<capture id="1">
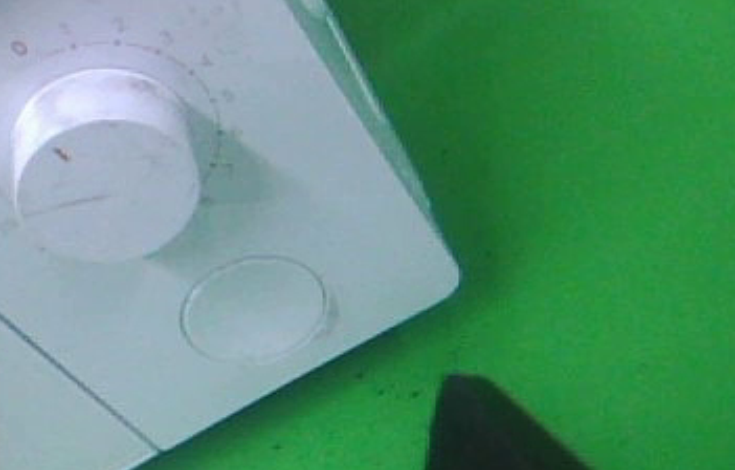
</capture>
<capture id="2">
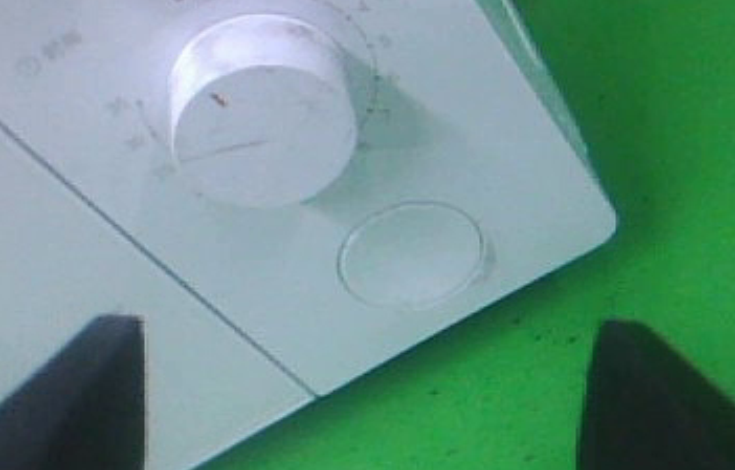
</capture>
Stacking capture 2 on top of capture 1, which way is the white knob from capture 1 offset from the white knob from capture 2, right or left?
Left

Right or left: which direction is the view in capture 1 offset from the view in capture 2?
Right

